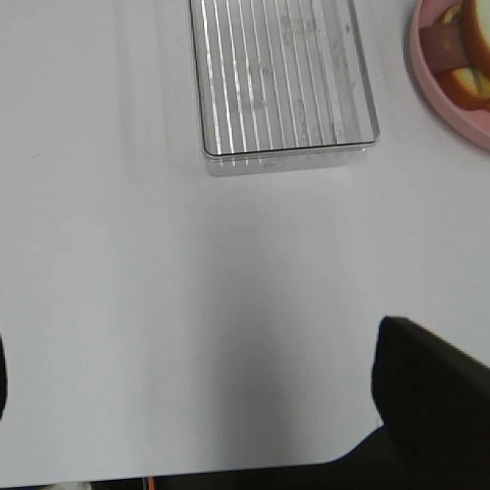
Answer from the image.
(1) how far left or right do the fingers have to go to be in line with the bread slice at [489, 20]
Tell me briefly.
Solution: Approximately 0.239 metres to the right.
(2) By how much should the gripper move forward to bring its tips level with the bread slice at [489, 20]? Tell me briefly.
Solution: 0.322 metres along the approach axis.
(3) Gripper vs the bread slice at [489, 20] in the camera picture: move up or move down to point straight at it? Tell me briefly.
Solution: Up from the camera's view.
